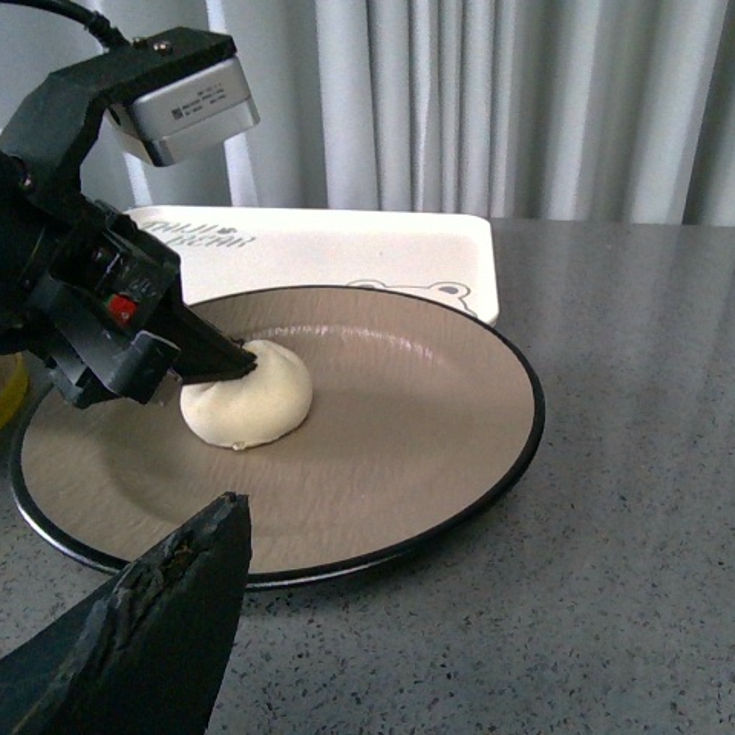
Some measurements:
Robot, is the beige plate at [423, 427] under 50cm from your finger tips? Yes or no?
yes
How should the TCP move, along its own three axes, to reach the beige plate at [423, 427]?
left: 1.4cm / down: 10.0cm / forward: 16.6cm
